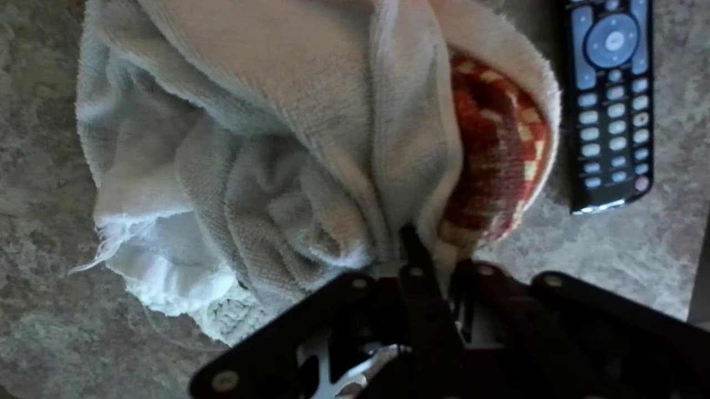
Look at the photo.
Q1. Please tell me the depth of the black remote at (616, 122) as seen from the camera. In centimetres, please. Digits only.
A1. 22.1

Q2. Please tell me the depth of point (626, 16) as seen from the camera. In centimetres, please. Digits only.
A2. 20.1

Q3. Please tell me the depth of point (426, 238) as seen from the camera. In centimetres, please. Digits only.
A3. 14.4

Q4. Please tell me the depth of point (108, 77) as seen from the camera. In centimetres, please. Digits only.
A4. 18.9

Q5. Please tell me the depth of point (115, 22) as seen from the camera. In centimetres, please. Digits only.
A5. 17.4

Q6. Please tell me the depth of point (423, 232) as seen from the camera. In centimetres, please. Digits only.
A6. 14.4

Q7. How far is point (108, 77) to the black remote at (616, 122)? In centimetres, please. Digits only.
A7. 25.8

Q8. distance from camera to point (467, 205)? In centimetres, please. Digits only.
A8. 13.7

